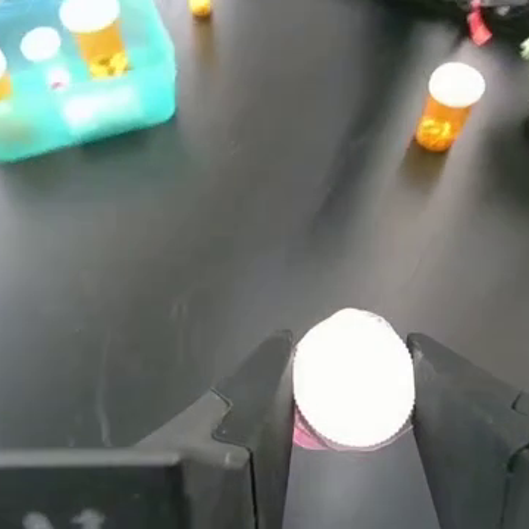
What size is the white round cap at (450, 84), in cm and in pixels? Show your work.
Actual span: about 4.6 cm
Edges: (429, 84), (484, 84)
Span in the image = 484 - 429 = 55 px
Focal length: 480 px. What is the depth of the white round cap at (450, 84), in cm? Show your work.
Depth = focal length * actual span / span in the image = 480 * 4.6 / 55 = 40.1 cm
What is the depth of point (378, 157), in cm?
44.1
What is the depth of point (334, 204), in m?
0.413
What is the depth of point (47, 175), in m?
0.403
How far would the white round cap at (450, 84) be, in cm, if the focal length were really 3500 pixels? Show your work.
Depth = focal length * actual span / span in the image = 3500 * 4.6 / 55 = 292.7 cm
